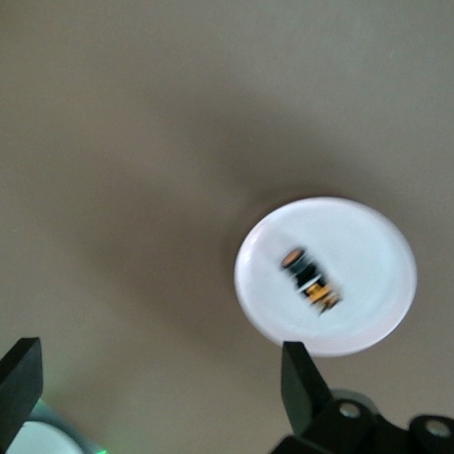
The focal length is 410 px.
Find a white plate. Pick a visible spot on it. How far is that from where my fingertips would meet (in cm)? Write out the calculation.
Where the fingertips would meet: pixel (165, 351), depth ~ 16.4 cm
White plate: pixel (357, 247), depth ~ 43.4 cm
Ahead = object depth - fingertip depth = 43.4 - 16.4 = 27.0 cm
Right of the fingertips ~ 18.6 cm
Down from the fingertips ~ -1.2 cm
Straight-line distance = sqrt(ahead**2 + right**2 + down**2) = sqrt(27.0**2 + 18.6**2 + (-1.2)**2) = 32.8 cm
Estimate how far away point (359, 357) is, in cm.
47.5
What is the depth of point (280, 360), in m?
0.503
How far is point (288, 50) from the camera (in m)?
0.404
